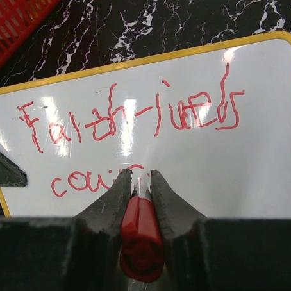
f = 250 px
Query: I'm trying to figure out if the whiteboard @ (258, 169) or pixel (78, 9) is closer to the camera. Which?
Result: The whiteboard @ (258, 169).
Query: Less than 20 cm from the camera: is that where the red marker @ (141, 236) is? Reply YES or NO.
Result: YES.
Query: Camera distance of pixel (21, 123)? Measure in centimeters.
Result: 23.8 cm.
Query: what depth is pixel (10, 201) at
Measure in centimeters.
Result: 26.6 cm.
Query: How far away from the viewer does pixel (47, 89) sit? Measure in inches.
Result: 8.9 in.
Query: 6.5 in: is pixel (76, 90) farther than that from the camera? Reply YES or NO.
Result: YES.
